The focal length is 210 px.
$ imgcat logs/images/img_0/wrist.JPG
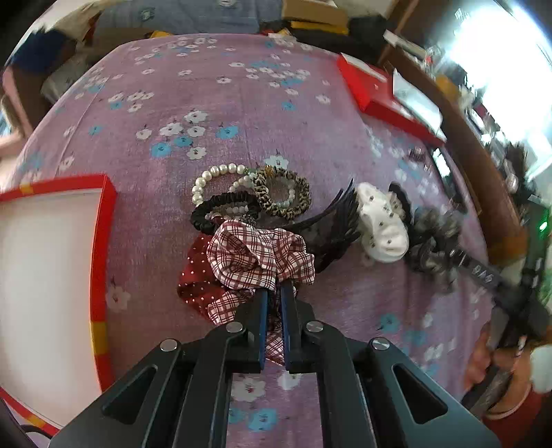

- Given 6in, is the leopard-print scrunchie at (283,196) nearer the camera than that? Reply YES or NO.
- NO
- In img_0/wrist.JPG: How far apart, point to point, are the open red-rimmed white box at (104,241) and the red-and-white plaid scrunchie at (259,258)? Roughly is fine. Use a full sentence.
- The straight-line distance between the open red-rimmed white box at (104,241) and the red-and-white plaid scrunchie at (259,258) is 5in.
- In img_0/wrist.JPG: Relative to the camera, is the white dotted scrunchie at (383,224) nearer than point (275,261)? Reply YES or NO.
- NO
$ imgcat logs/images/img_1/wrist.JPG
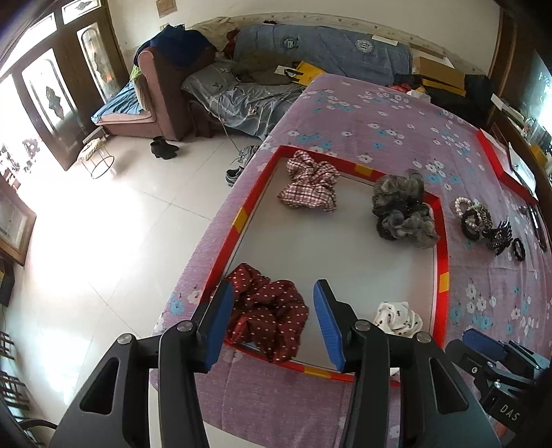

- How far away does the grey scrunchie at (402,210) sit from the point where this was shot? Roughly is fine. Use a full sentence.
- The depth of the grey scrunchie at (402,210) is 9in.
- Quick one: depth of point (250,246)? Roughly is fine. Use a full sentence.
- Along the camera's viewing axis, point (250,246) is 10in out.
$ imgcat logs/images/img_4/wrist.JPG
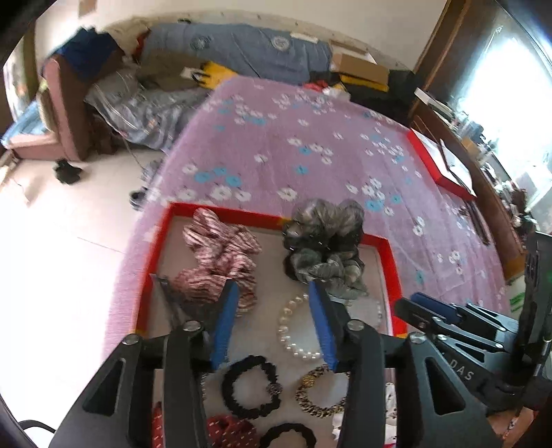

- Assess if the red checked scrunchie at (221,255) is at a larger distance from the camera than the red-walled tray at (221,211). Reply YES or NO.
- NO
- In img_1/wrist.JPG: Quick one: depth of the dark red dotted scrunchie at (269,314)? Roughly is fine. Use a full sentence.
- From where the picture was taken, the dark red dotted scrunchie at (269,314) is about 7in away.
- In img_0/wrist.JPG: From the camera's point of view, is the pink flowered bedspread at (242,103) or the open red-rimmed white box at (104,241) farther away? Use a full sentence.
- Of the open red-rimmed white box at (104,241) and the pink flowered bedspread at (242,103), the one sitting further away is the pink flowered bedspread.
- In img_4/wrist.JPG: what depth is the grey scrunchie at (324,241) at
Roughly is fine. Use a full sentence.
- Looking through the camera, the grey scrunchie at (324,241) is about 8in away.
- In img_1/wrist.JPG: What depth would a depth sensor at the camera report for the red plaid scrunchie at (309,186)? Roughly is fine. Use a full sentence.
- Along the camera's viewing axis, the red plaid scrunchie at (309,186) is 9in out.
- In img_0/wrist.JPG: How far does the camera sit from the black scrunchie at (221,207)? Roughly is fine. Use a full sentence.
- The z-distance from the camera to the black scrunchie at (221,207) is 7in.
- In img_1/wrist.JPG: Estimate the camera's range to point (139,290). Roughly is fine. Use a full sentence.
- Point (139,290) has a depth from the camera of 40in.
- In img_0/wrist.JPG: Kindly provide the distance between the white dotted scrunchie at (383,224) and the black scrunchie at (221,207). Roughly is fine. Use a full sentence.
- The distance of the white dotted scrunchie at (383,224) from the black scrunchie at (221,207) is about 5in.
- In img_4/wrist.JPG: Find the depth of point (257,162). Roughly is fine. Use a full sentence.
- The camera sees point (257,162) at a depth of 12in.
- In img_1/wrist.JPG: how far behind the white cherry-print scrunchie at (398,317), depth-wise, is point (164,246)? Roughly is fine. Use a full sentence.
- Measured from the camera, point (164,246) sits behind the white cherry-print scrunchie at (398,317) by 38in.
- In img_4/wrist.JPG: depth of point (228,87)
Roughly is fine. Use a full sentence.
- The estimated depth of point (228,87) from the camera is 17in.
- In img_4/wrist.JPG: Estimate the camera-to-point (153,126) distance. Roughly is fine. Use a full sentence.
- Point (153,126) is at a depth of 38in.
